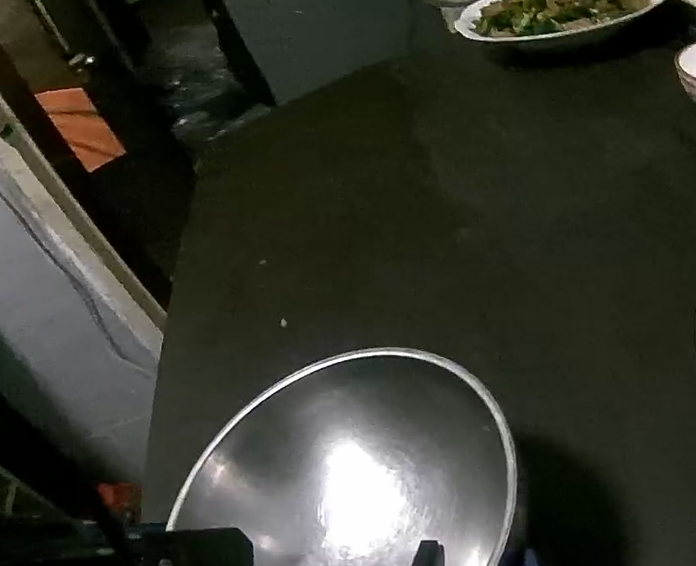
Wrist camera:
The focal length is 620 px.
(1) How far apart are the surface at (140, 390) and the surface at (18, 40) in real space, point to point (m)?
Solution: 1.087 m.
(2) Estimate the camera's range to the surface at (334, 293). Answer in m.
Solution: 0.377 m.
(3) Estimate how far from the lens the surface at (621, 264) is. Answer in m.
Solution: 0.291 m.
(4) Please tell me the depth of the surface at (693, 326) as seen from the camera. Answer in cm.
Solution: 24.5 cm.
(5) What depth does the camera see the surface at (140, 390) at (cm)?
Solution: 124.7 cm.
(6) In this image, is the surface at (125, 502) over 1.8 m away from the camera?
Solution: No.
